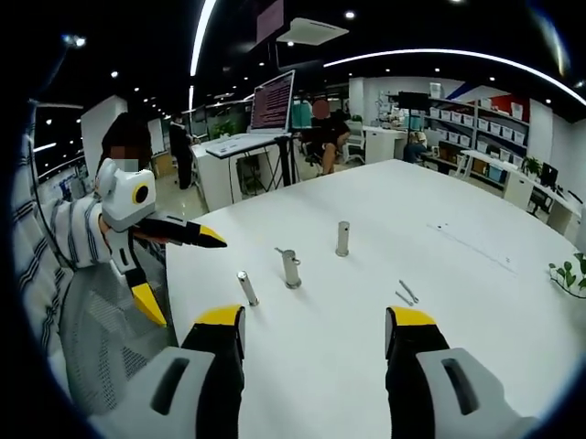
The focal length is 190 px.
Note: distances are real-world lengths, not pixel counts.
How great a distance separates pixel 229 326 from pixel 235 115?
5.931 metres

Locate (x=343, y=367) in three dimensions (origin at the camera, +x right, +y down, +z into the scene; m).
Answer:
(0.046, 0.171, 0.182)

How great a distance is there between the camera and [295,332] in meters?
0.230

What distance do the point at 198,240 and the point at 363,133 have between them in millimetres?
3709

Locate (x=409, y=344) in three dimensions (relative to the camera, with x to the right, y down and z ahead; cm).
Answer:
(4.4, 5.1, 6.2)

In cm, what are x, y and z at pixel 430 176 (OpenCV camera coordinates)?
(60.3, -22.9, 77.1)

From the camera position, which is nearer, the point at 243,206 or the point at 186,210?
the point at 243,206

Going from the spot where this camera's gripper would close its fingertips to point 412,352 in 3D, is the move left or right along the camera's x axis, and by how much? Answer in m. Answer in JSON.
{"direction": "right", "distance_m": 0.039}

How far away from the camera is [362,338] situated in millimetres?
213

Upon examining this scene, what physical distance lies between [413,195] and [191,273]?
26.55 inches

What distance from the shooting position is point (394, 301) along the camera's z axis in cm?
25.7

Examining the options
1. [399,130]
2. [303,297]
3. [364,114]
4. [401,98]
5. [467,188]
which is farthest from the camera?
[364,114]

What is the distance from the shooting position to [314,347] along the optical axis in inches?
8.22

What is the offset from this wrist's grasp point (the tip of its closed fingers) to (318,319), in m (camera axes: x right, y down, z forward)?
(0.014, 0.071, 0.120)

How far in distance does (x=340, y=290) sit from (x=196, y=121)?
18.422ft

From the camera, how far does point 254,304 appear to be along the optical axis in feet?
0.889

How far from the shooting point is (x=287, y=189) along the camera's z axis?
0.652 m

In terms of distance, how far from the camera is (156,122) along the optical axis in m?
3.732

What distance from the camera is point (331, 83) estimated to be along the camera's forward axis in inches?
205.28

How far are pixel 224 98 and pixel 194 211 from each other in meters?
4.206

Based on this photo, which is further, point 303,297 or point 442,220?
point 442,220

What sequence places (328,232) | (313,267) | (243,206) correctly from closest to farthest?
(313,267)
(328,232)
(243,206)

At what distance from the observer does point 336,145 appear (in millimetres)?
2268

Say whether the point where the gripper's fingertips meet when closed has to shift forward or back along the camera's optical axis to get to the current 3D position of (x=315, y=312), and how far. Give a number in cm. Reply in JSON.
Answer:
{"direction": "forward", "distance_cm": 13.2}

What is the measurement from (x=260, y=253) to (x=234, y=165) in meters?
1.810

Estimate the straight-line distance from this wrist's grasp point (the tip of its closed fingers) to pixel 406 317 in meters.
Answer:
0.067

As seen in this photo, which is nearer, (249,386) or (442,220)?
(249,386)
